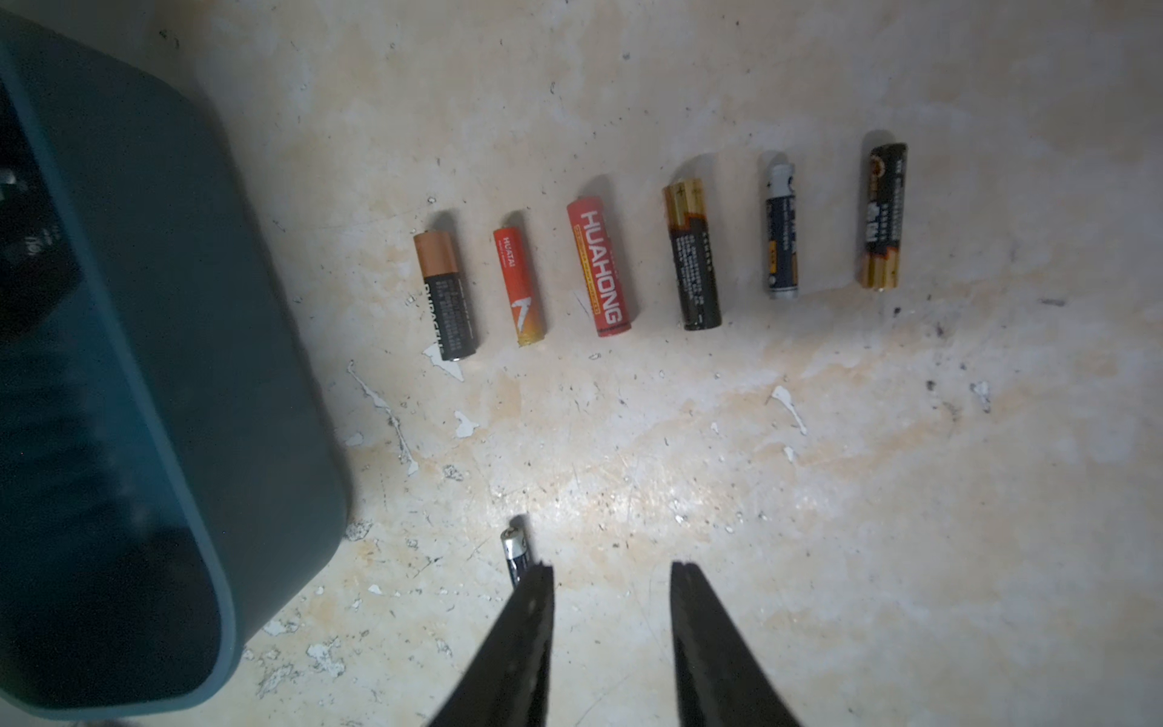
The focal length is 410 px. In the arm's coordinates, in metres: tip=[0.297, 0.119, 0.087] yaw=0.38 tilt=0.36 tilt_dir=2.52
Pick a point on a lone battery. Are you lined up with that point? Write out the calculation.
Lone battery: at (517, 553)
Where the gripper would land: (642, 457)
Gap right in the picture ≈ -0.054 m
Gap up in the picture ≈ -0.044 m
Picture right, in the arm's axes = (cos(yaw), sin(yaw)) = (cos(0.38), sin(0.38)) = (0.929, 0.371)
Picture up, in the arm's axes = (-sin(yaw), cos(yaw)) = (-0.371, 0.929)
Move = gap right · picture right + gap up · picture up = -0.054 · (0.929, 0.371) + (-0.044) · (-0.371, 0.929) = (-0.034, -0.061) m
Target = tip + move = (0.297, 0.119) + (-0.034, -0.061) = (0.263, 0.058) m
Length of the move = √((-0.034)² + (-0.061)²) = 0.070 m
Lined up (within 0.02 m)? 0.070 ≥ 0.02, so no
